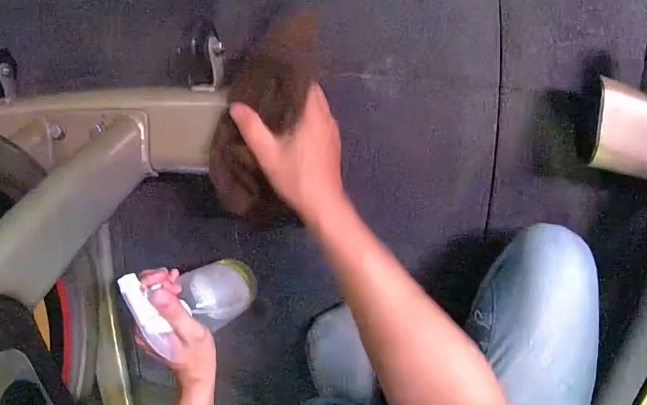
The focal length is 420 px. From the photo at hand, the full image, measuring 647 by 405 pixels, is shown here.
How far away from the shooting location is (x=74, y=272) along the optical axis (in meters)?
0.424

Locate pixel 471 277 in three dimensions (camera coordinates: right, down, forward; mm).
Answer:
(198, 96, 519)

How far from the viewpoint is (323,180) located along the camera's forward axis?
364 millimetres

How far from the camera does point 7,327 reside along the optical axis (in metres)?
0.234

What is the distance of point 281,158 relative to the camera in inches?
14.40

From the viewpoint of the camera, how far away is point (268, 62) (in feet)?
1.256

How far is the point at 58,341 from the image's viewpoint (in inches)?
15.56

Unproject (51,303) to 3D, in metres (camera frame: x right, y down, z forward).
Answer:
(-0.303, 0.117, 0.388)

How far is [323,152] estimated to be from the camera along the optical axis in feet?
1.213

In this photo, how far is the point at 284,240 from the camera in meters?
0.533

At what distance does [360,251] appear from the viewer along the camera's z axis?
0.348 m
